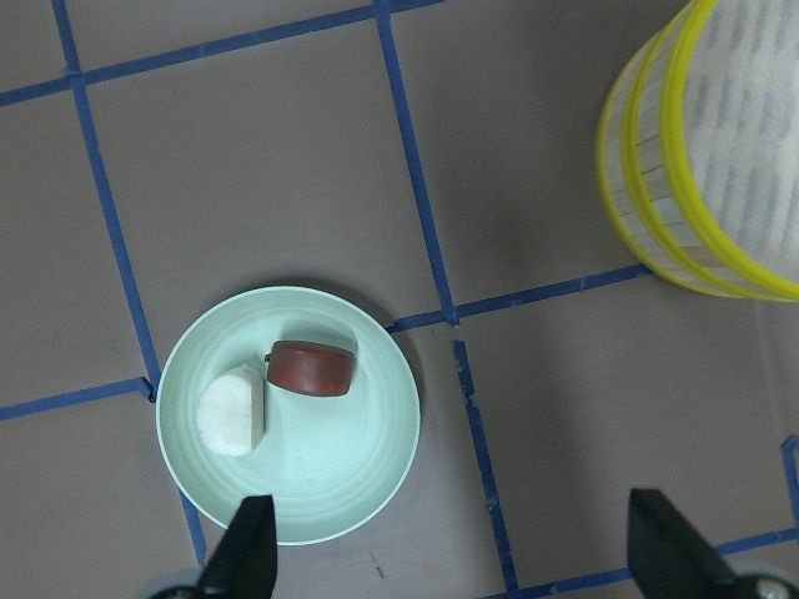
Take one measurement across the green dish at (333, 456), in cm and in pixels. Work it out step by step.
Physical size ≈ 20.1 cm
Edge pixels: (162, 375), (415, 452)
Apparent size = √((415 - 162)² + (452 - 375)²) = 264 px
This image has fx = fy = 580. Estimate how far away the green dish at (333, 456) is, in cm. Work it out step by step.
Depth = focal length · physical size / apparent size = 580 · 20.1 / 264 = 44.2 cm
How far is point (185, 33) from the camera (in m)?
0.446
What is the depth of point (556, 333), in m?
0.463
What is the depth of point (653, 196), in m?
0.368
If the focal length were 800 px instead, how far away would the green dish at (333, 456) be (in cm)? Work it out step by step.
Depth = focal length · physical size / apparent size = 800 · 20.1 / 264 = 60.9 cm
